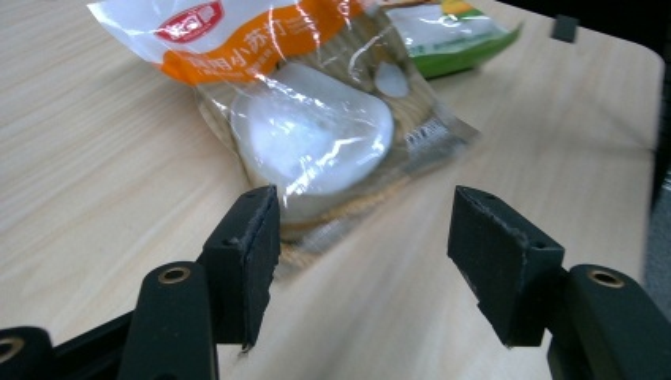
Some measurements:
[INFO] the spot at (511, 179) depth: 213 mm
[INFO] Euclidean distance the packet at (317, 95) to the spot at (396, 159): 59 mm
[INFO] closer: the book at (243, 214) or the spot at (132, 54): not found
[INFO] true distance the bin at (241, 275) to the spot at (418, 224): bin not found
